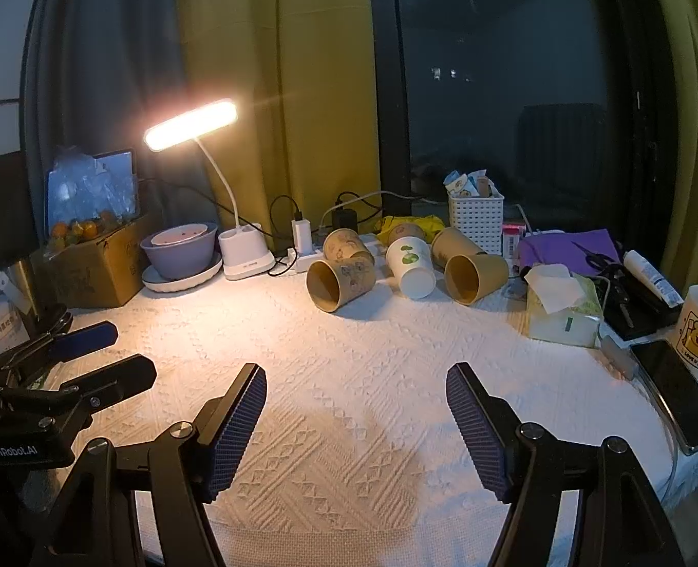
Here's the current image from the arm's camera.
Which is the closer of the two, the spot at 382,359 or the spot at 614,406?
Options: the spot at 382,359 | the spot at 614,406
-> the spot at 614,406
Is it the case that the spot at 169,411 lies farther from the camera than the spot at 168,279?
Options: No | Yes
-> No
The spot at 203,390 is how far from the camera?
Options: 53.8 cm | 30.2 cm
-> 30.2 cm
